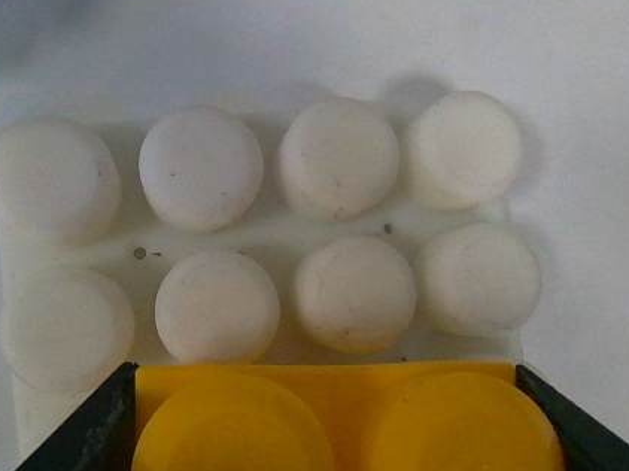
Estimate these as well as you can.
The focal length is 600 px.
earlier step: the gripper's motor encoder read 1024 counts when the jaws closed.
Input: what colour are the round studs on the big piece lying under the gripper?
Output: they're white, or slightly off-white.
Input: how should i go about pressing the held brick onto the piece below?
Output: line its underside up with the studs below, keep it level, and push straight down gently until it seats.
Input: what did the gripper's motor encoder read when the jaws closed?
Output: 1024 counts
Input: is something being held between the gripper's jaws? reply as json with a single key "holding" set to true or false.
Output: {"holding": true}
Input: I'd like the distance from the camera to the white studded plastic plate at (279, 243). I need it in cm. Round it. Don't use digits.
Output: fourteen centimetres
